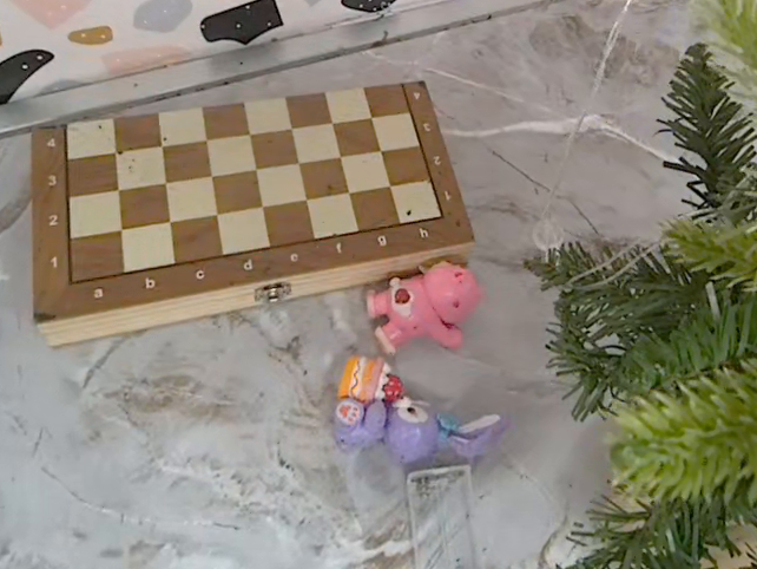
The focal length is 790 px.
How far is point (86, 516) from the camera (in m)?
0.388
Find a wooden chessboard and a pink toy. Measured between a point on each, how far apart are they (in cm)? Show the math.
Wooden chessboard: at (211, 209), depth ≈ 45.3 cm
Pink toy: at (423, 303), depth ≈ 45.2 cm
Difference in the image plane ≈ 13.1 cm
Depth difference = 45.3 − 45.2 = 0.1 cm
Total distance = √(difference in the image plane² + depth difference²) = √(13.1² + 0.1²) = 13.1 cm
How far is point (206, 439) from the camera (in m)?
0.418
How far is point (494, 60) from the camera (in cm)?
60.0
